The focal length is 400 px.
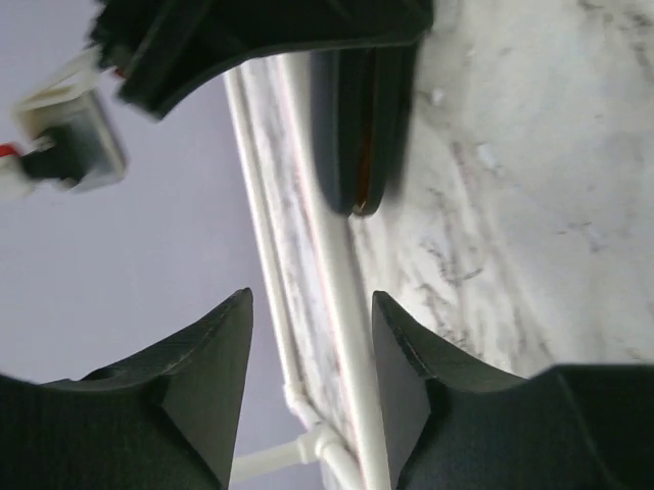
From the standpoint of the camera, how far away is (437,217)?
20.3 cm

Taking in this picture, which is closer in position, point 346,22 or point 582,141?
point 582,141

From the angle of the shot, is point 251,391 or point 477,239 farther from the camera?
point 251,391

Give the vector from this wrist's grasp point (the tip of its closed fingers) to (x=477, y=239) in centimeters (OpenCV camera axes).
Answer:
(7.2, -2.3, 2.7)

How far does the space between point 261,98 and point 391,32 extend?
0.43m

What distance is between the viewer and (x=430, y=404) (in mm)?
62

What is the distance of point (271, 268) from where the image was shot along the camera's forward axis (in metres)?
0.69

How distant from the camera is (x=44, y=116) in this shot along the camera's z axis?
173 millimetres

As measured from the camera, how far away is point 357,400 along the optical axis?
0.31 meters

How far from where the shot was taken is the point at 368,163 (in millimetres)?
208

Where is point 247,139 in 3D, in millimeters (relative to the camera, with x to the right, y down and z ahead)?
(-143, -192, 694)

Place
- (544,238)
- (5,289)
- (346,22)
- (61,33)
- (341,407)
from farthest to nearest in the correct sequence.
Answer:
1. (61,33)
2. (5,289)
3. (341,407)
4. (346,22)
5. (544,238)

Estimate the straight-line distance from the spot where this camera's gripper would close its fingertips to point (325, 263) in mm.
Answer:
170

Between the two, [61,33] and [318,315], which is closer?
[318,315]

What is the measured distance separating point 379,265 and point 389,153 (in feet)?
0.32

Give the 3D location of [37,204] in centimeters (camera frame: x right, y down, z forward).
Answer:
(-46.1, -7.1, 62.3)

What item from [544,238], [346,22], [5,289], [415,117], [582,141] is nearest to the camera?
[582,141]

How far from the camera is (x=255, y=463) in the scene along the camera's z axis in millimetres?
470

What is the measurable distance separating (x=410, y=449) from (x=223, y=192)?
2.201 ft

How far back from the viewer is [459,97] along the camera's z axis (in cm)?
16.9

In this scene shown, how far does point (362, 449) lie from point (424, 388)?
0.28m

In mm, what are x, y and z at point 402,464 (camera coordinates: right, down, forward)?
(16, 47, 87)

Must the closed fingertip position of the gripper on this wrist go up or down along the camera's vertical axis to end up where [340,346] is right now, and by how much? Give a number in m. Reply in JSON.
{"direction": "down", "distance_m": 0.058}

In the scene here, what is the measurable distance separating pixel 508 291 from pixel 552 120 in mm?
68

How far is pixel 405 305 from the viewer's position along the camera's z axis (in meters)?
0.26

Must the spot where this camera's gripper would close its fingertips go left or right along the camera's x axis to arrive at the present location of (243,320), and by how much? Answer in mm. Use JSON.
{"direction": "left", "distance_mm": 21}

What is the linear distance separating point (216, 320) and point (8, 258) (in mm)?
672
